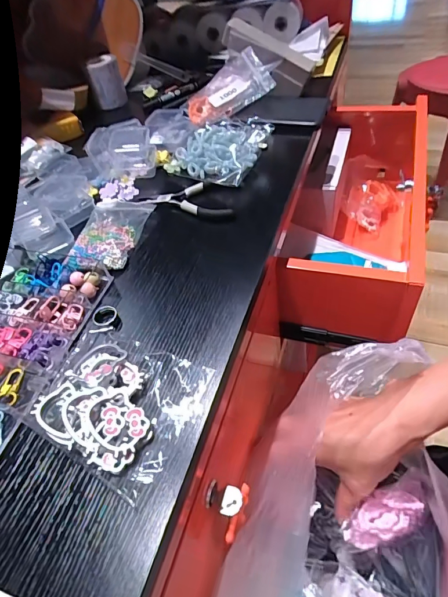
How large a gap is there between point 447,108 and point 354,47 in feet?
3.839

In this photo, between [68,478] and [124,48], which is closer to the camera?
[68,478]

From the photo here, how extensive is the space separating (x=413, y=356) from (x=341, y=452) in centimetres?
10.4

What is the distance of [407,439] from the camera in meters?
0.321

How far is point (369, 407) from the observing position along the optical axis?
34.8cm

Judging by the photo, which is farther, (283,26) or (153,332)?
(283,26)

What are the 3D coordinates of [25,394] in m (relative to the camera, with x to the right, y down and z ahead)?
(-0.144, 0.070, 0.281)

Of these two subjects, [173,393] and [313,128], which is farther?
[313,128]

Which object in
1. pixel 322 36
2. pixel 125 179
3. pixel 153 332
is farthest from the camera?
pixel 322 36

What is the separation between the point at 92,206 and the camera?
42.7 cm

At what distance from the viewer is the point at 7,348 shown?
30.8 centimetres

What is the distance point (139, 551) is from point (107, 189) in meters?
0.365

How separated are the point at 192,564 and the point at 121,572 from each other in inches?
4.59

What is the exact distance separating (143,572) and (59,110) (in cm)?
55.6

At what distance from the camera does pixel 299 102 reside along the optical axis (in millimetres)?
524

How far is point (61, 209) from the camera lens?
0.410 meters

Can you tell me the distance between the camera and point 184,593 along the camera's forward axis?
29.2 cm

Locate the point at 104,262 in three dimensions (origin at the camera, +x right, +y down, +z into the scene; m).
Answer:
(-0.110, -0.033, 0.357)

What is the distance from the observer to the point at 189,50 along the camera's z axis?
67.2 cm

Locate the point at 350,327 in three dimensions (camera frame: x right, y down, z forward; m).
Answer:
(0.147, 0.034, 0.449)

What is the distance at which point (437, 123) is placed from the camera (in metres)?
1.485

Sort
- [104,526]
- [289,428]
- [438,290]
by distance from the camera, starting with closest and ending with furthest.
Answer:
[104,526] < [289,428] < [438,290]

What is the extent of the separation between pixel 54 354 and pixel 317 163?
46.6cm
